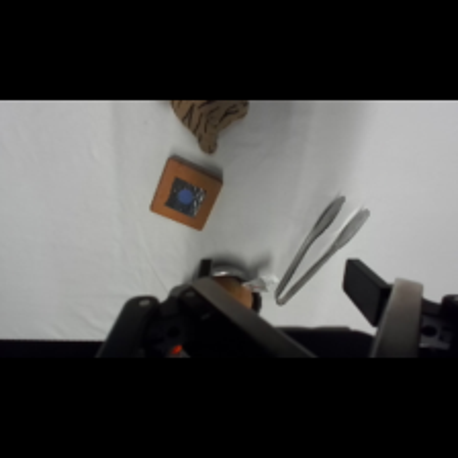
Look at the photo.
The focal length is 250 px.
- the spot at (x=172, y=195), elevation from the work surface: 37 mm.
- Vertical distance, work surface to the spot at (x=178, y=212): 37 mm.
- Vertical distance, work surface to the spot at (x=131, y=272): 0 mm.
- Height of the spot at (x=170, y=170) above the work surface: 37 mm.
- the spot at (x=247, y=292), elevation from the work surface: 58 mm.
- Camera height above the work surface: 421 mm.
